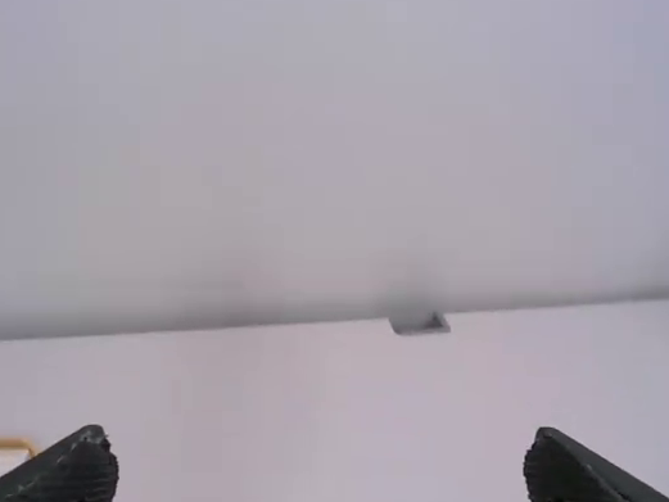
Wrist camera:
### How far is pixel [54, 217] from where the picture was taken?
~44.6 centimeters

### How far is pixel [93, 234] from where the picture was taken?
~46.3 centimeters

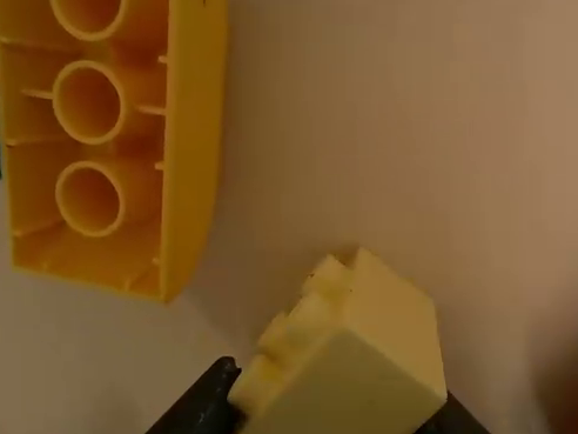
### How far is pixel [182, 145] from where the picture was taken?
~7.6 centimeters

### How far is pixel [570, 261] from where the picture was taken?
~8.6 centimeters

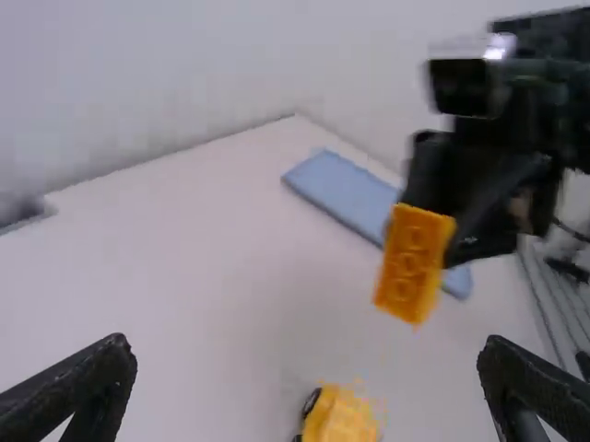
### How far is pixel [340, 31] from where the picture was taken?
~86.1 centimeters

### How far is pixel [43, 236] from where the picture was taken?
~34.8 centimeters

